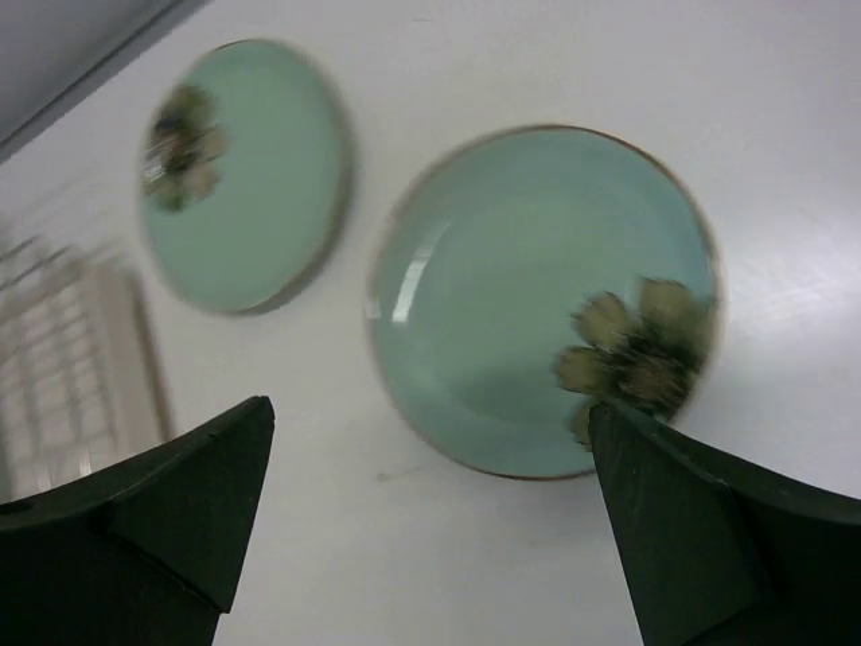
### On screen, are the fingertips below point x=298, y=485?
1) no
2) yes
1

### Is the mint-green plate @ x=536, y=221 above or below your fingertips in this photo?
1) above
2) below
1

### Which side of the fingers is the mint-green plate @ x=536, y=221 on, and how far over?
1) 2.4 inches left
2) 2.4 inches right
2

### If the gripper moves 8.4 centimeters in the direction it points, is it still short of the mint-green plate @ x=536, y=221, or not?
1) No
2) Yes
2

